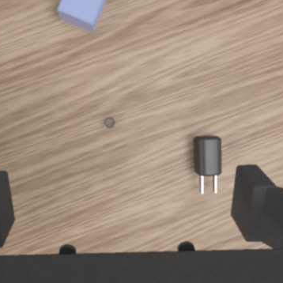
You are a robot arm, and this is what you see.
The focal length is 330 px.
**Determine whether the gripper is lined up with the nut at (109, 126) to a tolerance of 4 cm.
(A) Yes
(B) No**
(A)

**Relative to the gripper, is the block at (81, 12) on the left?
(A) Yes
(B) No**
(A)

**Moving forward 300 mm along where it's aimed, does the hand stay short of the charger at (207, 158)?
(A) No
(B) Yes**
(A)

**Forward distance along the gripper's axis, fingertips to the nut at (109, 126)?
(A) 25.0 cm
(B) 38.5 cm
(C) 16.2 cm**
(C)

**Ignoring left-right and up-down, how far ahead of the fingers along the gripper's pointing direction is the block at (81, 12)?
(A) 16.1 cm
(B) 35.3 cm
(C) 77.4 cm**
(A)

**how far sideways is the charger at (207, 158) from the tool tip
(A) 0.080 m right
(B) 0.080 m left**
(A)

